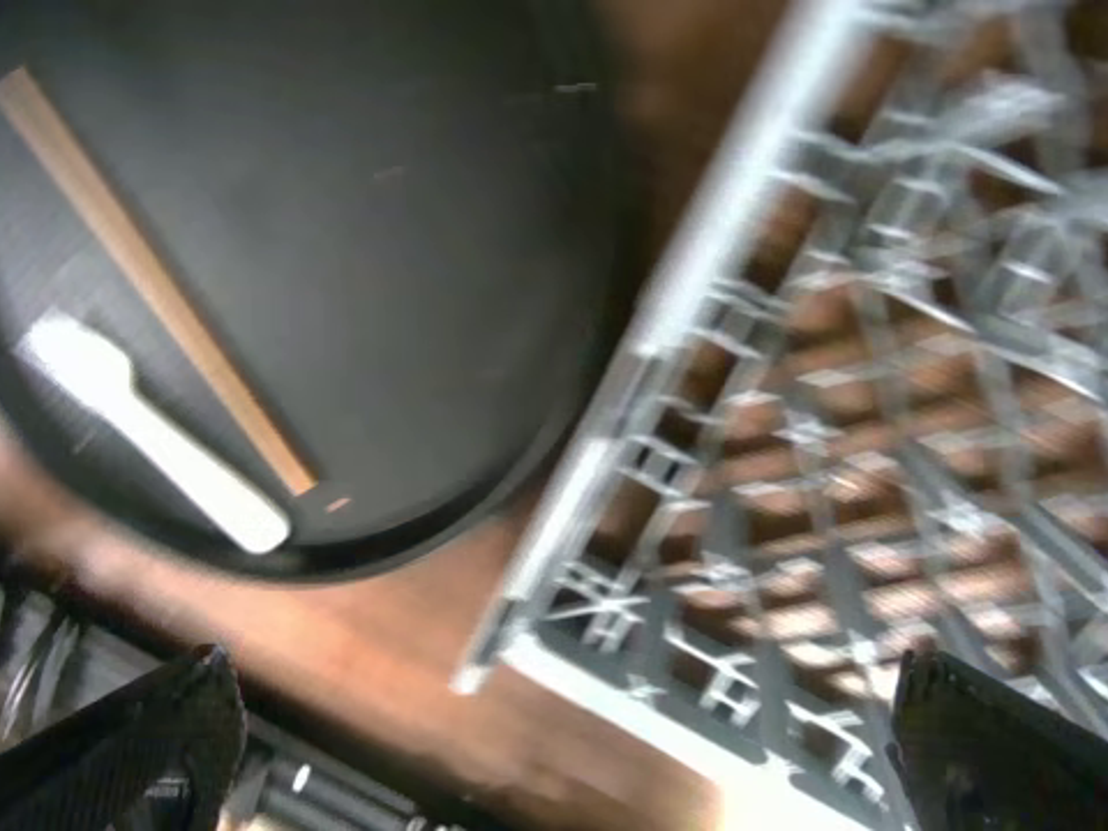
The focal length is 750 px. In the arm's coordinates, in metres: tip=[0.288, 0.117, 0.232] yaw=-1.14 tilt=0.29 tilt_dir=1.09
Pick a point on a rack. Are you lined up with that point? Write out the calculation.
Rack: pixel (947, 416)
Spot straight below the gripper: (671, 391)
Offset right in the picture ≈ 0.111 m
Offset up in the picture ≈ -0.007 m
Picture right, in the arm's axes = (cos(yaw), sin(yaw)) = (cos(-1.14), sin(-1.14)) = (0.418, -0.909)
Picture up, in the arm's axes = (-sin(yaw), cos(yaw)) = (0.909, 0.418)
Move = offset right × picture right + offset up × picture up = 0.111 × (0.418, -0.909) + (-0.007) × (0.909, 0.418) = (0.040, -0.104) m
New position = tip + move = (0.288, 0.117) + (0.040, -0.104) = (0.328, 0.013) m
Distance to move = √(0.040² + (-0.104)²) = 0.111 m
Lined up (within 0.02 m)? 0.111 ≥ 0.02, so no
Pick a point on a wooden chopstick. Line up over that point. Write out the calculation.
Wooden chopstick: pixel (151, 292)
Spot straight below the gripper: (671, 391)
Offset right in the picture ≈ -0.259 m
Offset up in the picture ≈ 0.038 m
Picture right, in the arm's axes = (cos(yaw), sin(yaw)) = (cos(-1.14), sin(-1.14)) = (0.418, -0.909)
Picture up, in the arm's axes = (-sin(yaw), cos(yaw)) = (0.909, 0.418)
Move = offset right × picture right + offset up × picture up = -0.259 × (0.418, -0.909) + 0.038 × (0.909, 0.418) = (-0.074, 0.251) m
New position = tip + move = (0.288, 0.117) + (-0.074, 0.251) = (0.214, 0.368) m
Distance to move = √((-0.074)² + 0.251²) = 0.262 m
Lined up to begin with (within 0.02 m)? 0.262 ≥ 0.02, so no
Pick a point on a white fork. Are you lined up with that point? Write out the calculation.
White fork: pixel (162, 439)
Spot straight below the gripper: (671, 391)
Offset right in the picture ≈ -0.261 m
Offset up in the picture ≈ -0.038 m
Picture right, in the arm's axes = (cos(yaw), sin(yaw)) = (cos(-1.14), sin(-1.14)) = (0.418, -0.909)
Picture up, in the arm's axes = (-sin(yaw), cos(yaw)) = (0.909, 0.418)
Move = offset right × picture right + offset up × picture up = -0.261 × (0.418, -0.909) + (-0.038) × (0.909, 0.418) = (-0.144, 0.221) m
New position = tip + move = (0.288, 0.117) + (-0.144, 0.221) = (0.144, 0.338) m
Distance to move = √((-0.144)² + 0.221²) = 0.264 m
Lined up (within 0.02 m)? 0.264 ≥ 0.02, so no
